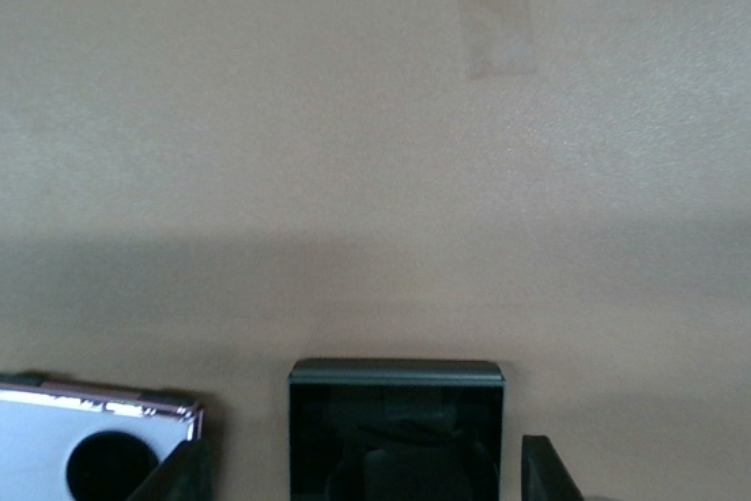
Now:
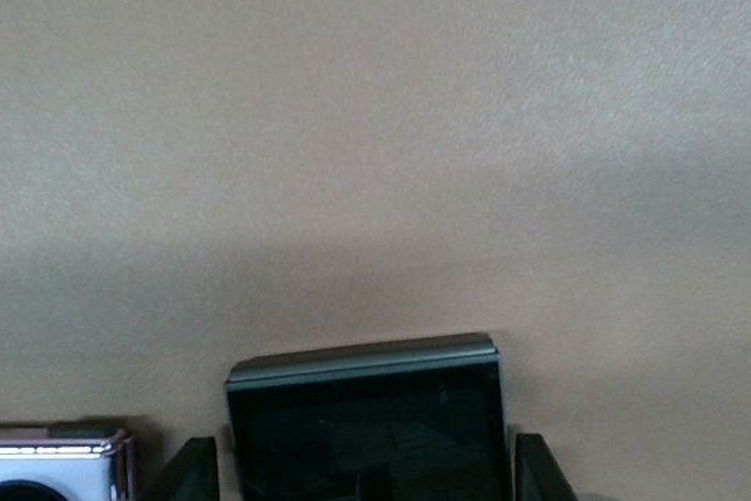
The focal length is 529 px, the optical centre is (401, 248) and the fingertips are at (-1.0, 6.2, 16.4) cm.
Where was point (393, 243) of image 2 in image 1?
[431, 282]
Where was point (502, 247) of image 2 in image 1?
[517, 296]
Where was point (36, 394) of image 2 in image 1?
[129, 363]
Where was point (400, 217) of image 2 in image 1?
[439, 262]
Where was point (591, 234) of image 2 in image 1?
[587, 295]
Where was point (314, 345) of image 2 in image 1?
[359, 353]
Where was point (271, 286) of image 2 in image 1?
[329, 303]
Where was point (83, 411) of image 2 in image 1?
[166, 383]
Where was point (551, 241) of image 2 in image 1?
[556, 296]
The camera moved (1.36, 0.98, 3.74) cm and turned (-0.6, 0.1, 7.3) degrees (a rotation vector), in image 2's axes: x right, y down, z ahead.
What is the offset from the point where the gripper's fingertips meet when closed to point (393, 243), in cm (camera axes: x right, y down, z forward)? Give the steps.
In image 1: (431, 282)
Lens distortion: small
With the camera's turn undone = (431, 282) rotated by (0.6, -0.1, -7.3) degrees = (434, 272)
Shift in x = 434 - 393 = 41 px
Pixels from centre = 434 - 401 = 33 px
Depth = (focal length · move right - pixels from centre · move ahead) / shift = (529 · 1.36 - 33 · 3.74) / 41 = (719.44 - 123.42) / 41 = 596.02 / 41 = 14.5 cm
Right of the camera = (x - centre x) · depth / focal length = (393 - 401) · 14.5 / 529 = -0.2 cm
Down from the camera = (y - centre y) · depth / focal length = (243 - 248) · 14.5 / 529 = -0.1 cm
Offset = (right, down, depth) - fingertips = (-0.2, -0.1, 14.5) - (-1.0, 6.2, 16.4) = (0.8, -6.3, -1.9) cm
Between the fingers? no
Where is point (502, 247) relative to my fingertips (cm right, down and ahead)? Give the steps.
In image 1: (517, 296)
Lens distortion: small
With the camera's turn undone = (517, 296) rotated by (0.6, -0.1, -7.3) degrees = (521, 275)
Shift in y = 275 - 247 = 28 px
Pixels from centre = 275 - 248 = 27 px
Depth = (focal length · move down - pixels from centre · move ahead) / shift = (529 · 0.98 - 27 · 3.74) / 28 = (518.42 - 100.98) / 28 = 417.44 / 28 = 14.9 cm
Right of the camera = (x - centre x) · depth / focal length = (502 - 401) · 14.9 / 529 = 2.8 cm
Down from the camera = (y - centre y) · depth / focal length = (247 - 248) · 14.9 / 529 = 0.0 cm
Offset = (right, down, depth) - fingertips = (2.8, 0.0, 14.9) - (-1.0, 6.2, 16.4) = (3.8, -6.2, -1.5) cm
Between the fingers? no
